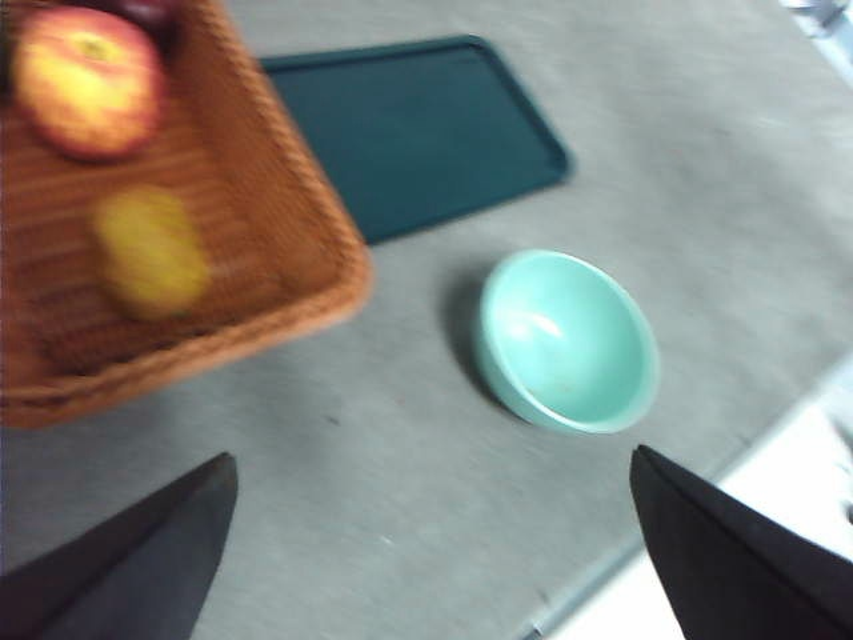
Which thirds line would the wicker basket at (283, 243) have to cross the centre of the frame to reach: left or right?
Right.
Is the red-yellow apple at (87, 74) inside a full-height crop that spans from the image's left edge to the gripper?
Yes.
